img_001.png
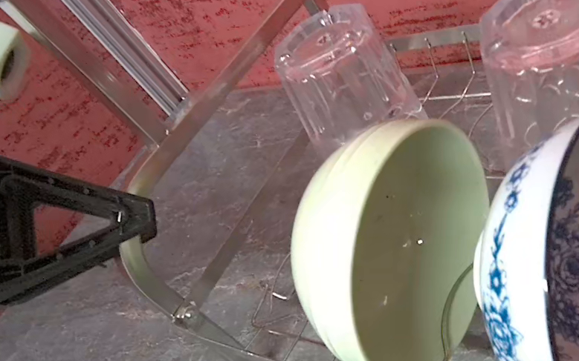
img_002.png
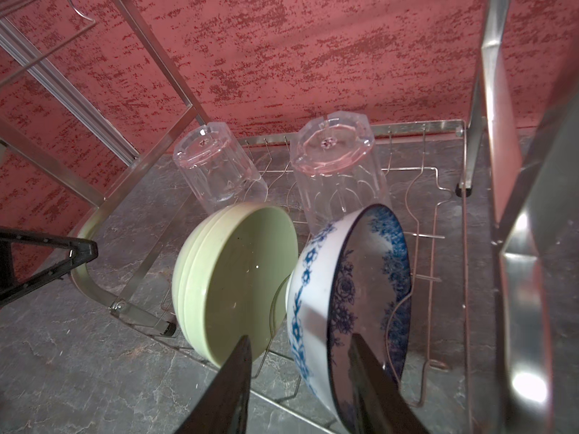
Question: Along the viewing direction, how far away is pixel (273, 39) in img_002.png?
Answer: about 335 millimetres

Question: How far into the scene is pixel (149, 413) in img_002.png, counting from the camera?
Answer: about 267 millimetres

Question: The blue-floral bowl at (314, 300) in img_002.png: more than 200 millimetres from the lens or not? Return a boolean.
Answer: false

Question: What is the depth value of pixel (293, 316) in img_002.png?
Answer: about 125 millimetres

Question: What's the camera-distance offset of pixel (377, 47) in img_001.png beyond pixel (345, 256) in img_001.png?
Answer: about 136 millimetres

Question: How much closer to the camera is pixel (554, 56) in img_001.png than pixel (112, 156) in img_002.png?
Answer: 500 millimetres

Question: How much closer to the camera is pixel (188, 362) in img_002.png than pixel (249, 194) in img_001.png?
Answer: 264 millimetres

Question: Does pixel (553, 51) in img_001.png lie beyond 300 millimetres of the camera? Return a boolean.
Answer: false

